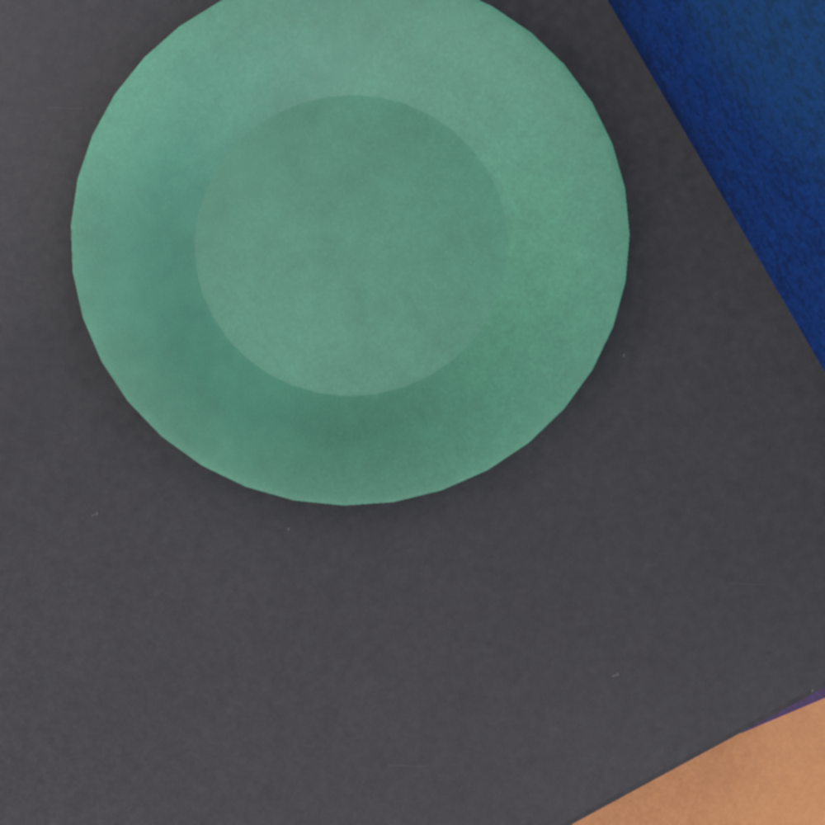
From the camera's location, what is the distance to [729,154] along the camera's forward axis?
0.845 m

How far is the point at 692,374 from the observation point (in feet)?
2.840

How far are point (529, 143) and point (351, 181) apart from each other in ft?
0.247

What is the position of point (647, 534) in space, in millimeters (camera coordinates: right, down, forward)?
(95, 49, 851)

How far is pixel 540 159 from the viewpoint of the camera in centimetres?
87.3

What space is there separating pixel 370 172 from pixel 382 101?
0.105 ft

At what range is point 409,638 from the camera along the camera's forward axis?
2.763 feet

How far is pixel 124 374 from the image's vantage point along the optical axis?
0.843 meters

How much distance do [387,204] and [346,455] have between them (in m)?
0.110

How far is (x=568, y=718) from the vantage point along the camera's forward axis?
83.5cm

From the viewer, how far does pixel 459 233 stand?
87.4 centimetres

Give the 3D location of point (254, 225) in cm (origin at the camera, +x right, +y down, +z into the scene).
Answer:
(-6.6, -7.7, 87.5)

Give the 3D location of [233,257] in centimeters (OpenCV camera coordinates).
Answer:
(-7.4, -6.4, 87.2)

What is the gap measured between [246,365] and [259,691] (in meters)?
0.133

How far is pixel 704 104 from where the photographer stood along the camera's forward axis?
0.845 m

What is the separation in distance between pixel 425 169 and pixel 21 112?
17.2 centimetres

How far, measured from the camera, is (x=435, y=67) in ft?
2.897

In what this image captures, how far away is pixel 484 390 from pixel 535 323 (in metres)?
0.035
